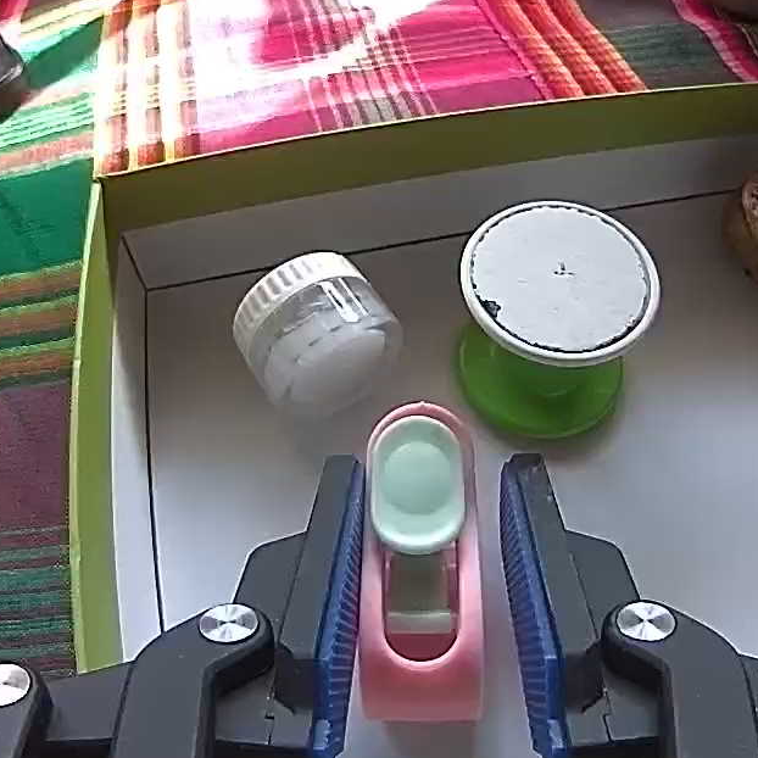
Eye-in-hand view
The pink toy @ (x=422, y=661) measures 1.5 centimetres across.
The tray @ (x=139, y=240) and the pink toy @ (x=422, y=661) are 9.8 centimetres apart.
